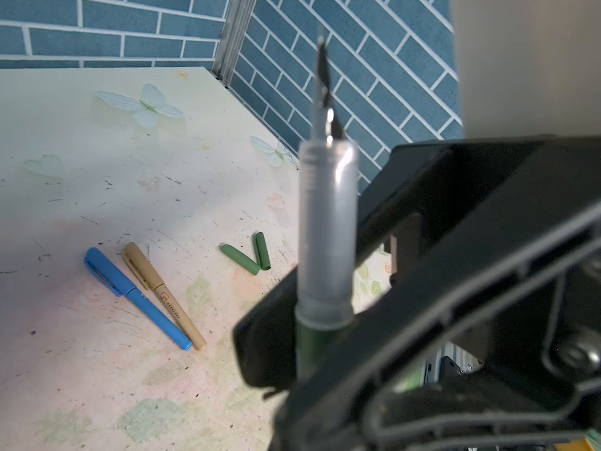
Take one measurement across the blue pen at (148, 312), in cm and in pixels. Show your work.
True size: about 13.4 cm
Edge pixels: (86, 253), (187, 349)
Size in the image = sqrt((187 - 86)^2 + (349 - 253)^2) = 139 px
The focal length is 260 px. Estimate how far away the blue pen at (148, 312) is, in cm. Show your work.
Distance from the camera = focal length * true size / size in the image = 260 * 13.4 / 139 = 25.1 cm
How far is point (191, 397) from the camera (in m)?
0.254
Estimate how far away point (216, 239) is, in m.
0.363
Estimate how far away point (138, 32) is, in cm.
43.0
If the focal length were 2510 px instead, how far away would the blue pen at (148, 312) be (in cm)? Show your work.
Distance from the camera = focal length * true size / size in the image = 2510 * 13.4 / 139 = 242.0 cm
